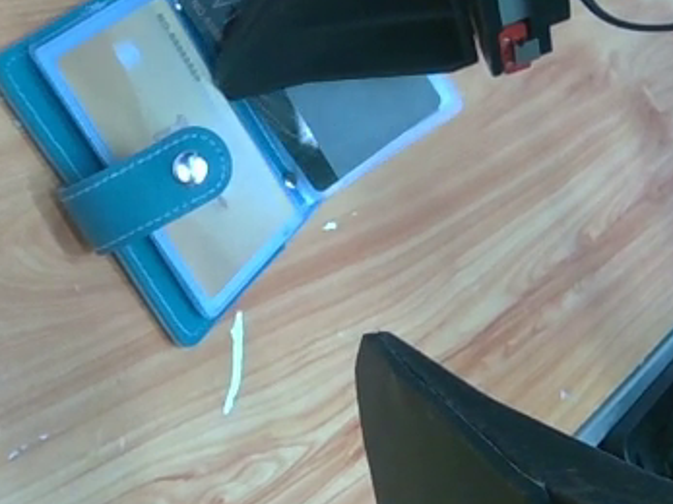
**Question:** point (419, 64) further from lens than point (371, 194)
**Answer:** nope

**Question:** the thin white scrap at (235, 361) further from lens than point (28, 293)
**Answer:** yep

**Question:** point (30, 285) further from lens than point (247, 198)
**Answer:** nope

